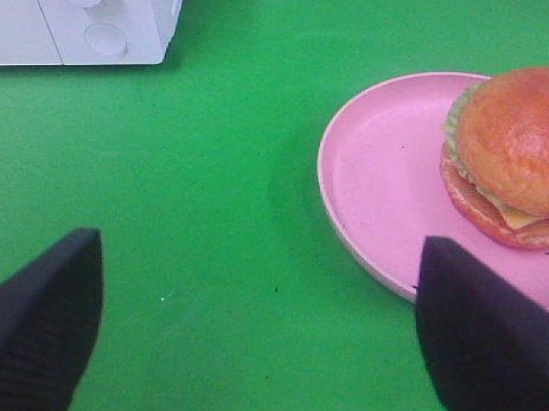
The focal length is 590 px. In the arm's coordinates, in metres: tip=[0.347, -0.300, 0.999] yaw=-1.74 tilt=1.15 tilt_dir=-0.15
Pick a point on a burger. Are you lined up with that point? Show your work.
Burger: at (541, 154)
Going straight down, the gripper lands: below the picture
Gap right in the picture ≈ 0.152 m
Gap up in the picture ≈ 0.159 m
Picture right, in the arm's axes = (cos(yaw), sin(yaw)) = (cos(-1.74), sin(-1.74)) = (-0.168, -0.986)
Picture up, in the arm's axes = (-sin(yaw), cos(yaw)) = (0.986, -0.168)
Move = gap right × picture right + gap up × picture up = 0.152 × (-0.168, -0.986) + 0.159 × (0.986, -0.168) = (0.131, -0.177) m
Target = tip + move = (0.347, -0.300) + (0.131, -0.177) = (0.478, -0.477) m
Distance to move = √(0.131² + (-0.177)²) = 0.220 m
Lined up (within 0.02 m)? 0.220 ≥ 0.02, so no
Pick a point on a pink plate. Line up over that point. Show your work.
Pink plate: at (384, 178)
Going straight down, the gripper lands: below the picture
Gap right in the picture ≈ 0.082 m
Gap up in the picture ≈ 0.218 m
Picture right, in the arm's axes = (cos(yaw), sin(yaw)) = (cos(-1.74), sin(-1.74)) = (-0.168, -0.986)
Picture up, in the arm's axes = (-sin(yaw), cos(yaw)) = (0.986, -0.168)
Move = gap right × picture right + gap up × picture up = 0.082 × (-0.168, -0.986) + 0.218 × (0.986, -0.168) = (0.201, -0.117) m
Target = tip + move = (0.347, -0.300) + (0.201, -0.117) = (0.548, -0.417) m
Distance to move = √(0.201² + (-0.117)²) = 0.233 m
Already lined up (within 0.02 m)? 0.233 ≥ 0.02, so no
